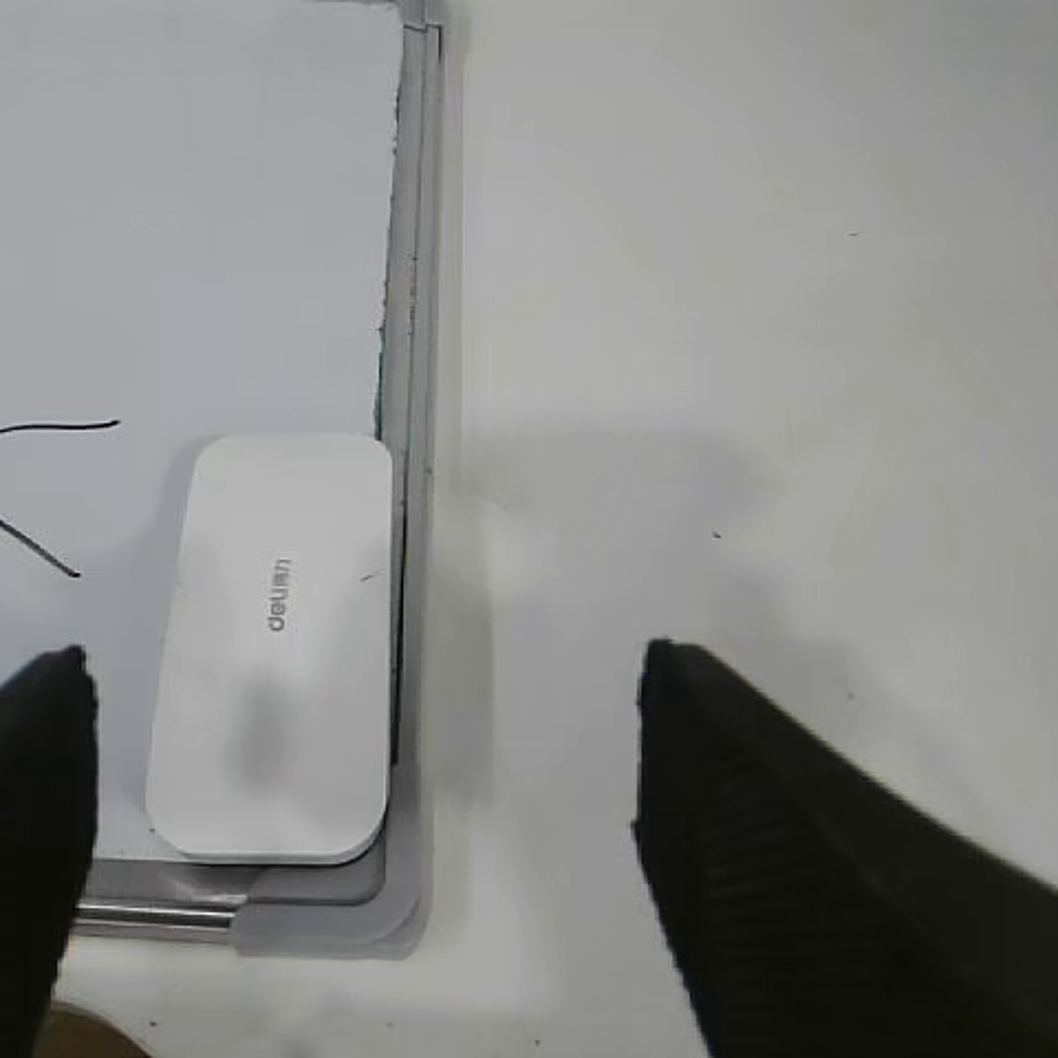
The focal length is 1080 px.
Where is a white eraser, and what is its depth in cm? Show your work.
Position in the image: (274, 640)
Endpoints: (164, 646), (391, 650)
Apparent span = √((391 - 164)² + (650 - 646)²) = 227 px
Physical span ≈ 5.8 cm
Depth = focal length · physical span / apparent span = 1080 · 5.8 / 227 = 27.6 cm
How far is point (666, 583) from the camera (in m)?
0.325
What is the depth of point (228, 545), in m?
0.295
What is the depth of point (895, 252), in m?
0.407
